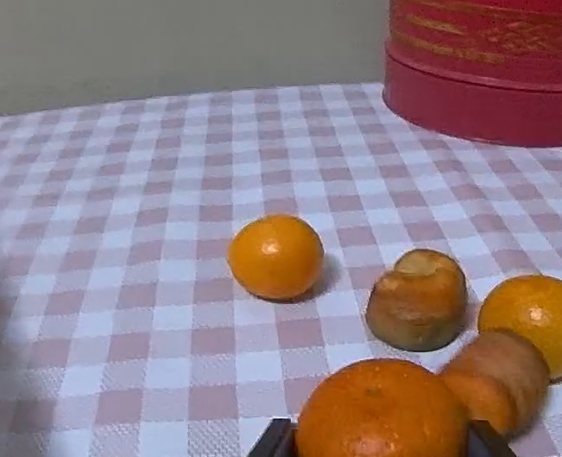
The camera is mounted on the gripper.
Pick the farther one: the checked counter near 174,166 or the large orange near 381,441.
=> the checked counter
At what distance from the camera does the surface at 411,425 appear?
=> 12.8 cm
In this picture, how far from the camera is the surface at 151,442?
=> 17.8 cm
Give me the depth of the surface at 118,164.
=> 34.8 cm
